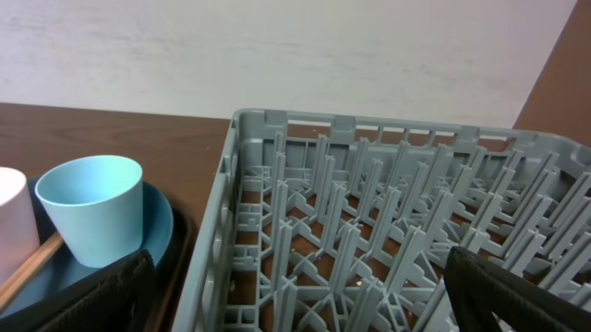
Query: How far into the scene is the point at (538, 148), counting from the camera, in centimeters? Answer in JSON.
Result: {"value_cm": 44.1}
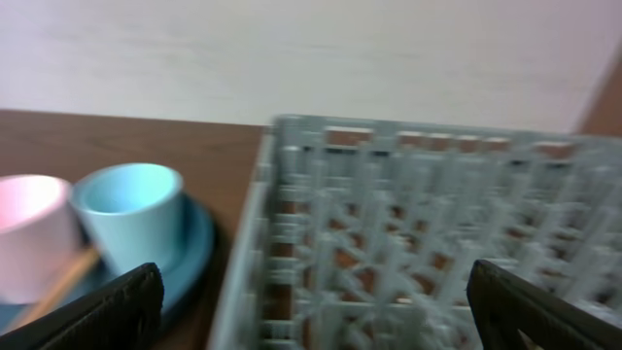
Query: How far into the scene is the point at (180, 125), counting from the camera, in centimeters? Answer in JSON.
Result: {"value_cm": 58.2}
